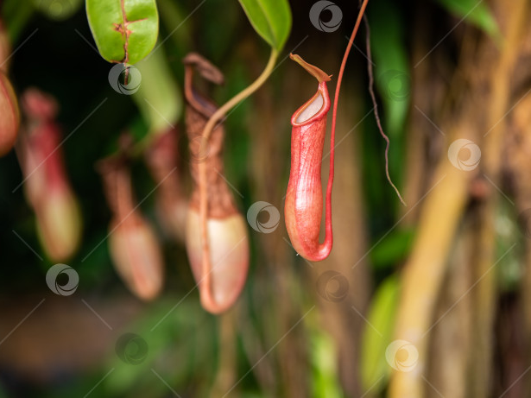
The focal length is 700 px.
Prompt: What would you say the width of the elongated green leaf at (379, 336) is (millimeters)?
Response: Side to side, the width of the elongated green leaf at (379, 336) is about 25 mm.

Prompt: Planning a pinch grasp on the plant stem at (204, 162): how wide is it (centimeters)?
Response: Width-wise, the plant stem at (204, 162) comes in at 0.3 cm.

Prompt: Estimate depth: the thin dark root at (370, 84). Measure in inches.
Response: Along the camera's viewing axis, the thin dark root at (370, 84) is 16.0 in out.

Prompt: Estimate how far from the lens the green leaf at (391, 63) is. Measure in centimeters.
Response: Relative to the camera, the green leaf at (391, 63) sits at a depth of 58.9 cm.

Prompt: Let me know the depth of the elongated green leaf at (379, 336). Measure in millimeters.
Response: The distance between the lens and the elongated green leaf at (379, 336) is 595 mm.

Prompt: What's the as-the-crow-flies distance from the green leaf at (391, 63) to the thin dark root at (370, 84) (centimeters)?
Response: The estimated distance from the thin dark root at (370, 84) to the green leaf at (391, 63) is 18.9 cm.

